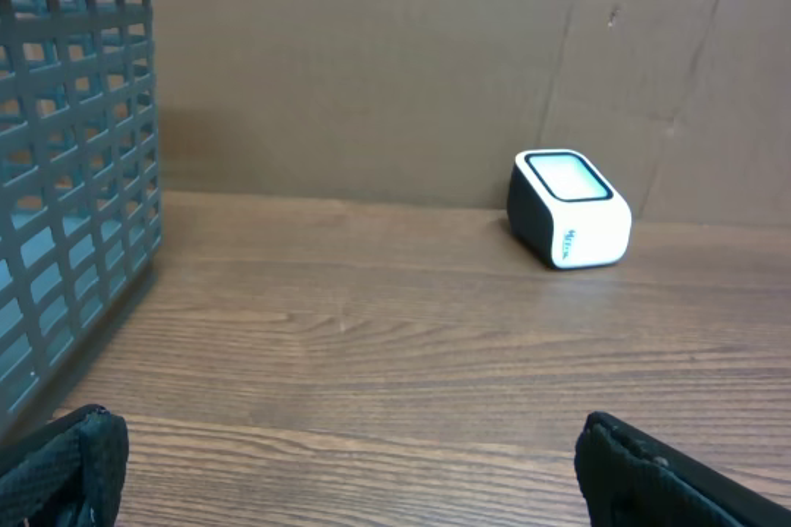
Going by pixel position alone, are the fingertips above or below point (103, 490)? In the image, the fingertips are above point (103, 490).
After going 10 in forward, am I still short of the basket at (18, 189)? nope
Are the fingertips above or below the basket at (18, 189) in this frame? The fingertips appear below the basket at (18, 189) in the frame.
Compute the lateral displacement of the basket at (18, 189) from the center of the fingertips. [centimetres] It's 16.1 cm to the left.
